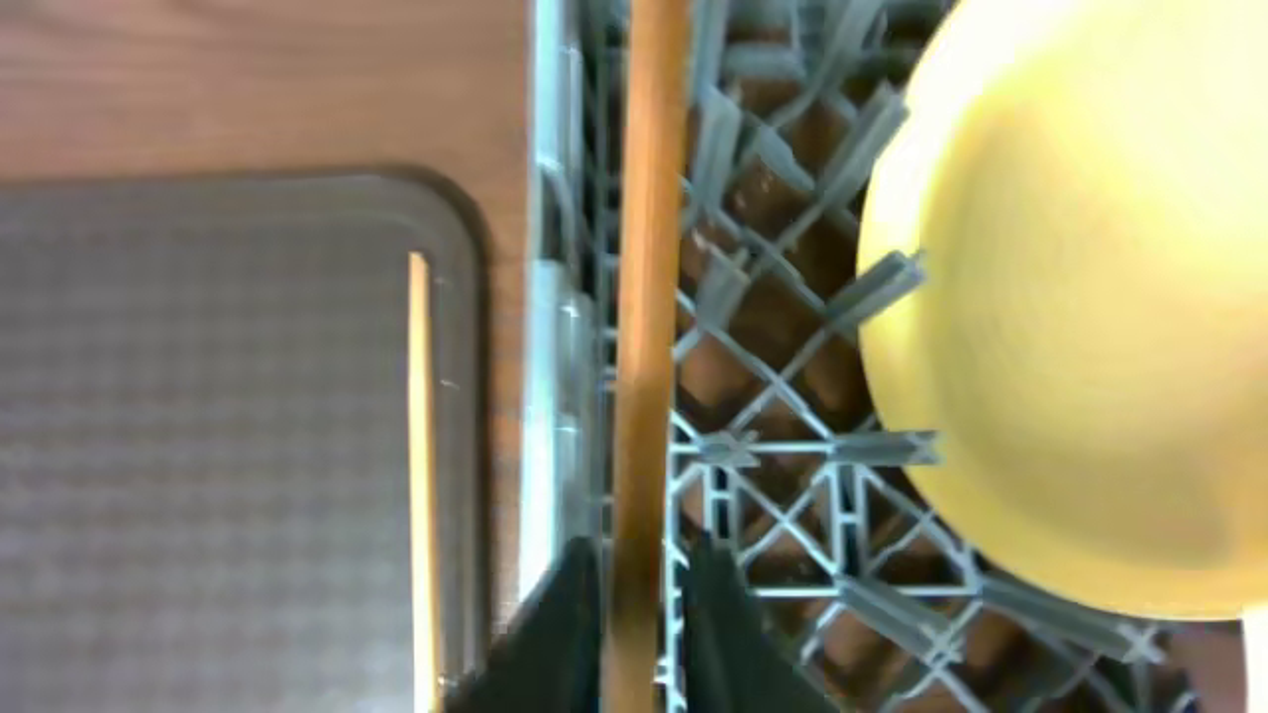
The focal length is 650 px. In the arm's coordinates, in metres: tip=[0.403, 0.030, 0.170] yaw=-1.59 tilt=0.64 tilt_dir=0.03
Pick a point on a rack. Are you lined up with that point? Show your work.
Rack: at (795, 494)
Where the gripper would land if it went straight down: (626, 588)
Offset right in the image ≈ 0.059 m
Offset up in the image ≈ 0.012 m
Image right, in the arm's axes = (cos(yaw), sin(yaw)) = (cos(-1.59), sin(-1.59)) = (-0.019, -1.000)
Image up, in the arm's axes = (-sin(yaw), cos(yaw)) = (1.000, -0.019)
Move = offset right × image right + offset up × image up = 0.059 × (-0.019, -1.000) + 0.012 × (1.000, -0.019) = (0.011, -0.059) m
Goal = tip + move = (0.403, 0.030) + (0.011, -0.059) = (0.414, -0.029) m
Length of the move = √(0.011² + (-0.059)²) = 0.060 m
Lined up (within 0.02 m)? 0.060 ≥ 0.02, so no
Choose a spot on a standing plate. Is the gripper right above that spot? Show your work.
Standing plate: at (1072, 298)
Where the gripper would land if it went straight down: (626, 588)
Offset right in the image ≈ 0.131 m
Offset up in the image ≈ 0.072 m
Image right, in the arm's axes = (cos(yaw), sin(yaw)) = (cos(-1.59), sin(-1.59)) = (-0.019, -1.000)
Image up, in the arm's axes = (-sin(yaw), cos(yaw)) = (1.000, -0.019)
Move = offset right × image right + offset up × image up = 0.131 × (-0.019, -1.000) + 0.072 × (1.000, -0.019) = (0.070, -0.132) m
Goal = tip + move = (0.403, 0.030) + (0.070, -0.132) = (0.473, -0.102) m
Length of the move = √(0.070² + (-0.132)²) = 0.149 m
Lined up (within 0.02 m)? 0.149 ≥ 0.02, so no
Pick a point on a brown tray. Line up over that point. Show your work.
Brown tray: at (199, 436)
Where the gripper would land if it went straight down: (626, 588)
Offset right in the image ≈ -0.194 m
Offset up in the image ≈ 0.035 m
Image right, in the arm's axes = (cos(yaw), sin(yaw)) = (cos(-1.59), sin(-1.59)) = (-0.019, -1.000)
Image up, in the arm's axes = (-sin(yaw), cos(yaw)) = (1.000, -0.019)
Move = offset right × image right + offset up × image up = -0.194 × (-0.019, -1.000) + 0.035 × (1.000, -0.019) = (0.039, 0.193) m
Goal = tip + move = (0.403, 0.030) + (0.039, 0.193) = (0.442, 0.223) m
Length of the move = √(0.039² + 0.193²) = 0.197 m
Lined up before moving (within 0.02 m)? 0.197 ≥ 0.02, so no
